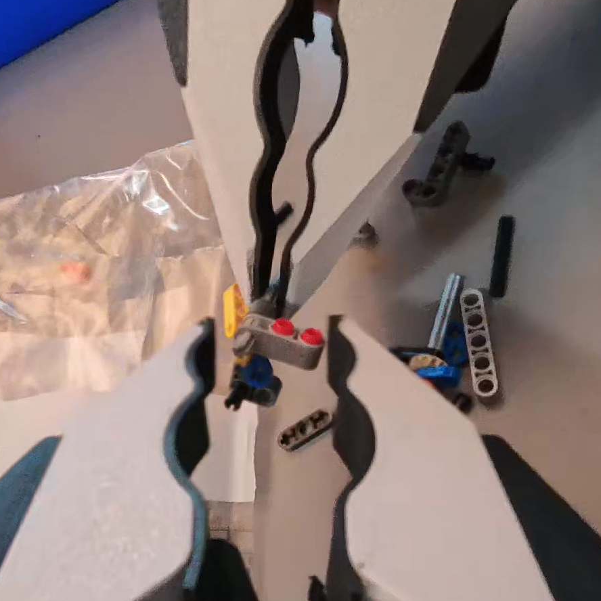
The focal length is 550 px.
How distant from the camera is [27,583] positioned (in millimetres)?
62

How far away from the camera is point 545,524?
7.5 cm

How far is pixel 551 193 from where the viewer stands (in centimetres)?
20.7

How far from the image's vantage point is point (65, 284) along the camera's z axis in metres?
0.267

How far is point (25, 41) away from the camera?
0.449 m

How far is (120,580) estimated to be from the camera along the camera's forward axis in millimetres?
63

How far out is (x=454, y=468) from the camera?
0.085m

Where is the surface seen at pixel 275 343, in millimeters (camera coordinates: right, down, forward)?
(-7, 13, 142)

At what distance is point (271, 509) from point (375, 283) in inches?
3.78

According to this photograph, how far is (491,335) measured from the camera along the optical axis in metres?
0.190

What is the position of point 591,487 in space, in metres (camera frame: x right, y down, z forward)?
(0.084, 0.056, 0.155)

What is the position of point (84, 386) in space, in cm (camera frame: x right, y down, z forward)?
(-10.2, 4.3, 24.8)

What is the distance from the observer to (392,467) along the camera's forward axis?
0.276 ft
